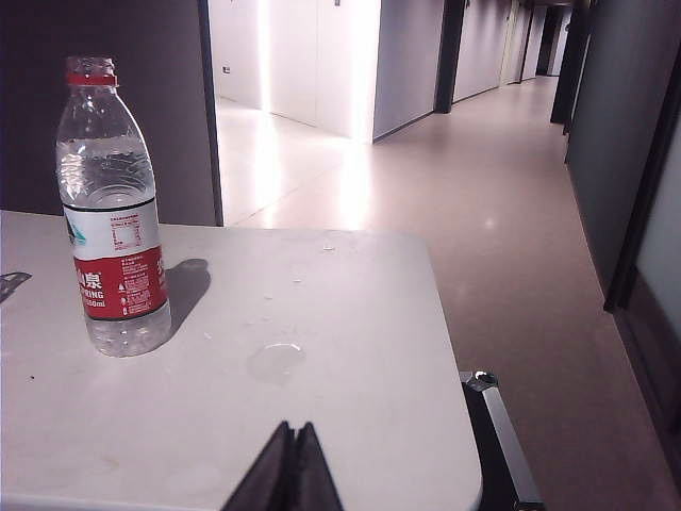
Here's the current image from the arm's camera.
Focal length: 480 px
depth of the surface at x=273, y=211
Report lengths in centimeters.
306.2 cm
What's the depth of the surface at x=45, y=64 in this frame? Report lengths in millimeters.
1501 mm
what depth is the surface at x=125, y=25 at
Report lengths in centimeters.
178.5 cm
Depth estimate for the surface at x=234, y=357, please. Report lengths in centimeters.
39.9 cm
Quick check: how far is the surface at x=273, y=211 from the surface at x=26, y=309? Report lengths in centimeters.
263.0 cm
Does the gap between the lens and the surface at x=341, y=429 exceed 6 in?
Yes
